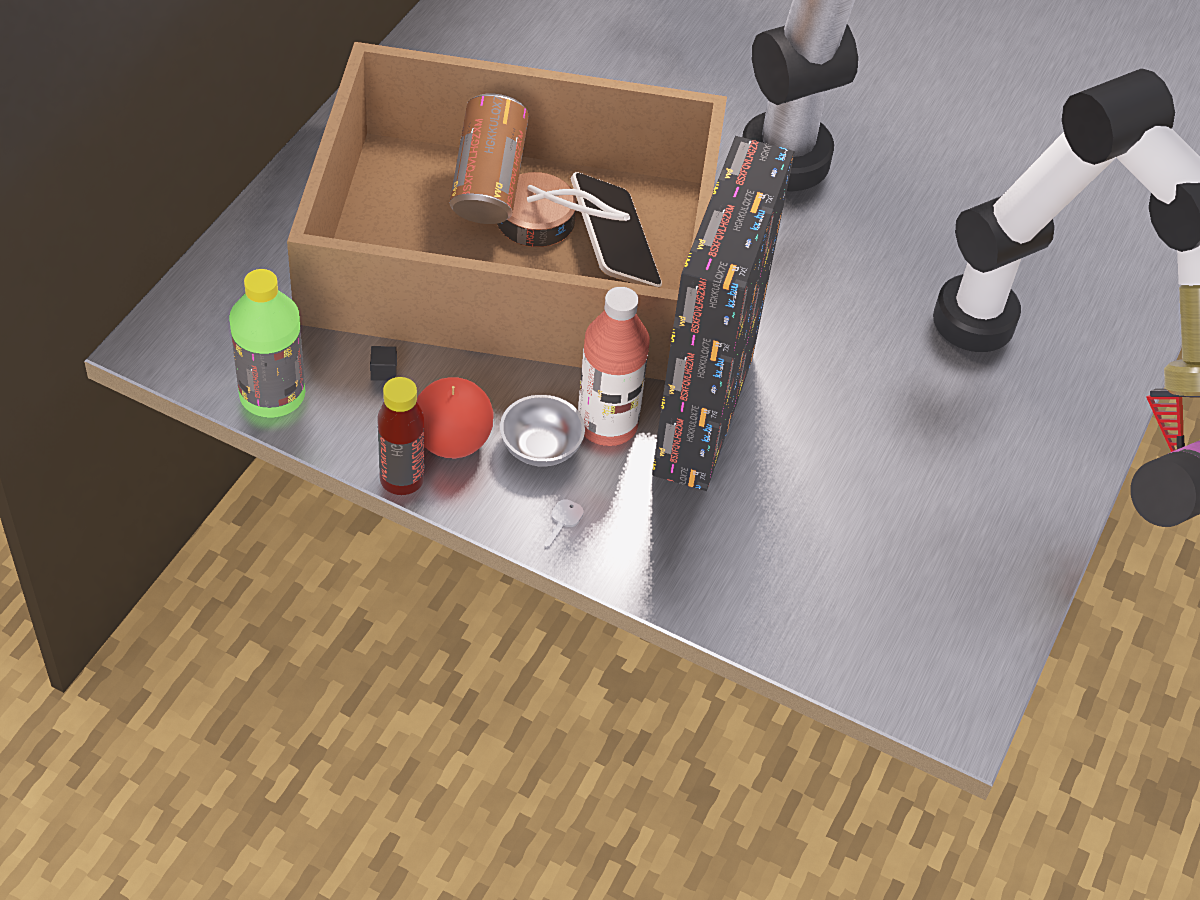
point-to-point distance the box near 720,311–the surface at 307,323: 0.49 metres
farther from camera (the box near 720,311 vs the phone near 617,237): the phone
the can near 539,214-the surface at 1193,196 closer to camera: the surface at 1193,196
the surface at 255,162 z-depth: 2.40 metres
